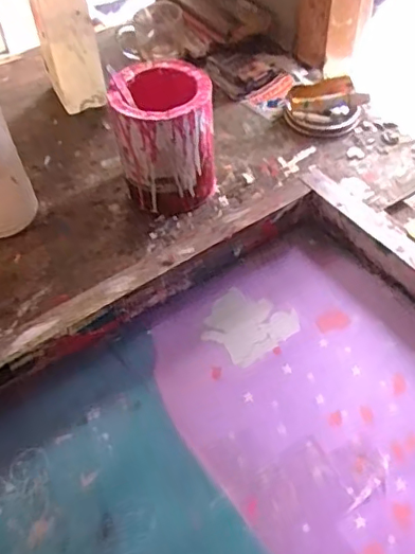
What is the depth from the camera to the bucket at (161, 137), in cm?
70.1
